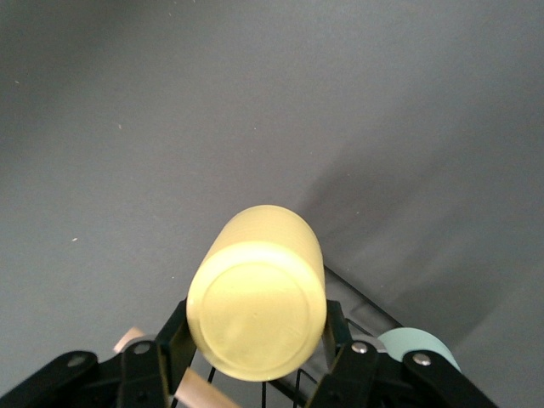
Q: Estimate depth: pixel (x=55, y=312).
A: Roughly 35.3 centimeters.
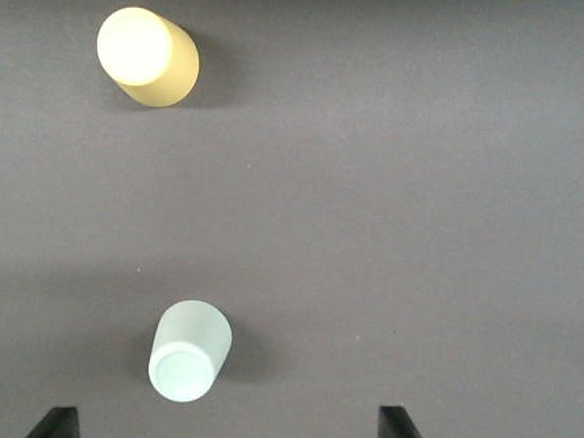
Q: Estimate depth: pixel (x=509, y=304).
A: Roughly 51.2 centimeters.
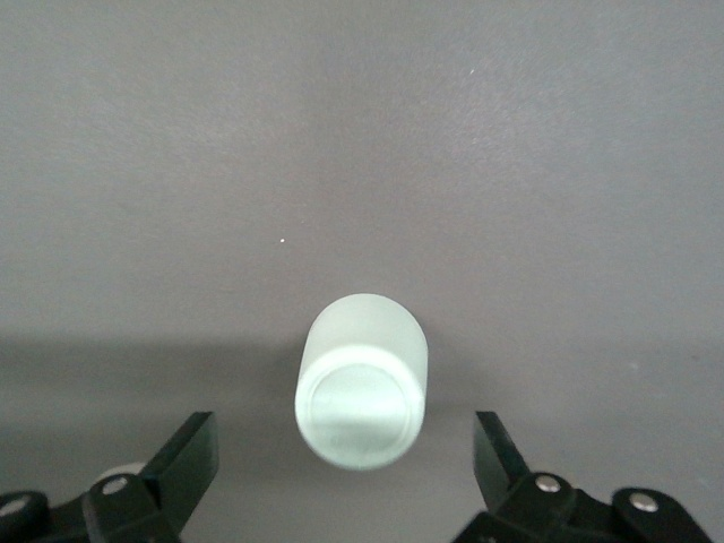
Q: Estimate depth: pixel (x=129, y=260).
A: Roughly 27.0 centimeters.
